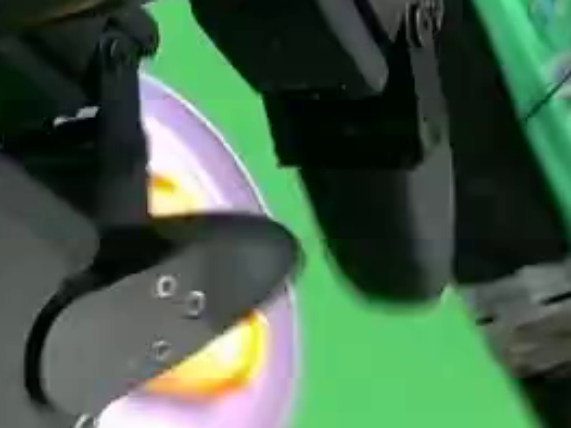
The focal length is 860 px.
### Please verify whether the lens is less than 20 centimetres from the point at 124,416.
A. Yes
B. No
B

### Is the point at 216,424 nearer the camera than the point at 326,379, or is it the reverse?
A. the point at 216,424
B. the point at 326,379
A

### What distance separates the point at 166,426 from the point at 326,379?
A. 10.8 centimetres
B. 16.6 centimetres
C. 7.0 centimetres
D. 25.5 centimetres
B

### please estimate depth for the point at 166,426
A. 76.0 centimetres
B. 37.2 centimetres
C. 53.2 centimetres
B

### At what distance from the camera does the point at 185,157 appear?
A. 26.9 centimetres
B. 128.9 centimetres
C. 45.4 centimetres
D. 76.5 centimetres
C

### Let me know the depth of the point at 207,140.
A. 46.1 centimetres
B. 25.1 centimetres
A

### Quick one: depth of the point at 270,333?
A. 45.6 centimetres
B. 25.4 centimetres
A

### Judging from the image, how far is the point at 207,140 from the point at 216,424?
A. 5.2 centimetres
B. 15.0 centimetres
C. 3.0 centimetres
D. 8.8 centimetres
B

